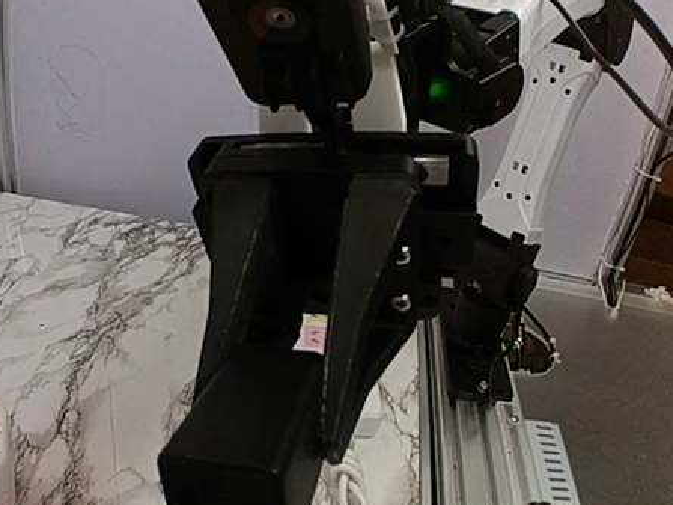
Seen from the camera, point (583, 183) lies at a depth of 68.6 centimeters.
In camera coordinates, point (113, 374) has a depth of 44.4 centimeters.
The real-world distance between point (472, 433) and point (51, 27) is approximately 79.8 centimeters.
